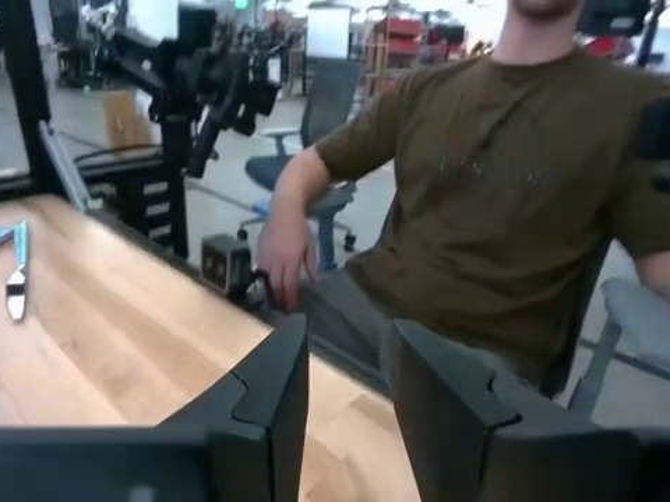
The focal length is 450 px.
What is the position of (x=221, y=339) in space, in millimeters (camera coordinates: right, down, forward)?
(-107, 83, 418)

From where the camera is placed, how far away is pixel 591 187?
0.51 meters

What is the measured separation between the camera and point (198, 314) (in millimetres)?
457

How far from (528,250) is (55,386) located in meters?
0.50

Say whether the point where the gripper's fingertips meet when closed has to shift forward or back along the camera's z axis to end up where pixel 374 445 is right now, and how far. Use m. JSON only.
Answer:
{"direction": "forward", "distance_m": 0.206}

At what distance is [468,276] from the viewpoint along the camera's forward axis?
0.57 m

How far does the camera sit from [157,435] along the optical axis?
0.113ft

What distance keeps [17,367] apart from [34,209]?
1.437 ft

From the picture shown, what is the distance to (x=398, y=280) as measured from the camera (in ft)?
2.02

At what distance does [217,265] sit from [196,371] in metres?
0.13

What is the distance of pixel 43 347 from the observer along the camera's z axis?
384 mm

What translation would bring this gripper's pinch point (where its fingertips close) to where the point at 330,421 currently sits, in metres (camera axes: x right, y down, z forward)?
(-0.008, 0.107, 0.224)

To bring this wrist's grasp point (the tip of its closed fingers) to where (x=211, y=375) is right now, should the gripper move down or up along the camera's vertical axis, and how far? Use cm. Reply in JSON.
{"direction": "down", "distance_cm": 8.4}

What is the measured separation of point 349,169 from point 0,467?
0.69 m

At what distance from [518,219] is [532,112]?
0.404 feet

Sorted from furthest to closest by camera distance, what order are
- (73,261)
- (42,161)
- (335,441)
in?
(42,161) → (73,261) → (335,441)

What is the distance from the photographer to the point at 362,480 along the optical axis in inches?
11.42

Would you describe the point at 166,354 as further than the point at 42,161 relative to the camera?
No

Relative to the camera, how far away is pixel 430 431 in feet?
0.26

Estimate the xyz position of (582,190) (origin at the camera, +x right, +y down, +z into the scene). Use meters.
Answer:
(0.271, -0.067, 0.511)

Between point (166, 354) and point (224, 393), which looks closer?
point (224, 393)

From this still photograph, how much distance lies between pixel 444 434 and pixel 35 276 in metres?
0.57

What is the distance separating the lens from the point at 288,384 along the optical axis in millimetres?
71

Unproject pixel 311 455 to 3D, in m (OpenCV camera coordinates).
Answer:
(-0.016, 0.139, 0.304)

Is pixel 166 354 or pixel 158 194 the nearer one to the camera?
pixel 166 354

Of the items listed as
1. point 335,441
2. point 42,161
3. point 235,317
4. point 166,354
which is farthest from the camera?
point 42,161

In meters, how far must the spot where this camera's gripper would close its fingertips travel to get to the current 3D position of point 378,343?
0.50
